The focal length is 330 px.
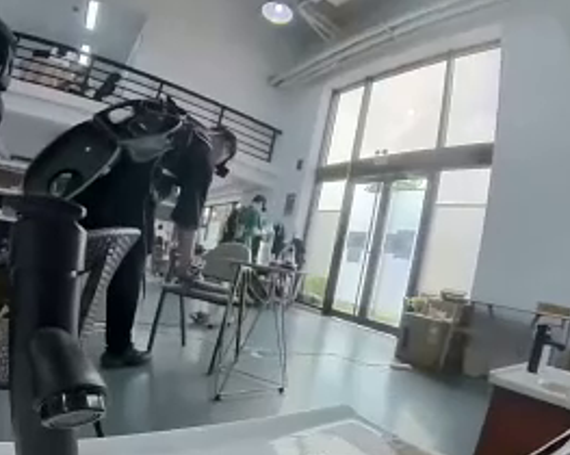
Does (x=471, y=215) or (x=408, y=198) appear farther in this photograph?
(x=408, y=198)

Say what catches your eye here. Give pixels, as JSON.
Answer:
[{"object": "black faucet", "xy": [48, 365]}]

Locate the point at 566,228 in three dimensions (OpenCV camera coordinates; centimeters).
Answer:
(268.9, -12.1, 255.3)

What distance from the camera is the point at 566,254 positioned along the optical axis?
249.0cm

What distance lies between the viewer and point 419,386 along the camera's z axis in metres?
2.119

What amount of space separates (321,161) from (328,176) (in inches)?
16.04

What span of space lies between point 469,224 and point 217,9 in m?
5.909

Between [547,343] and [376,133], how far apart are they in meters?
5.100

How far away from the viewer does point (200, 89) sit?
6196 millimetres

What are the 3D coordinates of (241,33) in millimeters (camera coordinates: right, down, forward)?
(-895, -3865, 6364)

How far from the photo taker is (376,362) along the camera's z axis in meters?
2.669

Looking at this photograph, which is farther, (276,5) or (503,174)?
(276,5)

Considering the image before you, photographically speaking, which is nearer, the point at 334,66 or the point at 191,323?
the point at 191,323

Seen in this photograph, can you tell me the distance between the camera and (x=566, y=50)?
2.884 meters

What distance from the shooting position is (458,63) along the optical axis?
4546 millimetres

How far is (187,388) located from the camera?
1.430 m

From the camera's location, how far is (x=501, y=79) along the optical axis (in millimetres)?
3557

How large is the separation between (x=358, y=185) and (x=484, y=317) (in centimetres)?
325.3
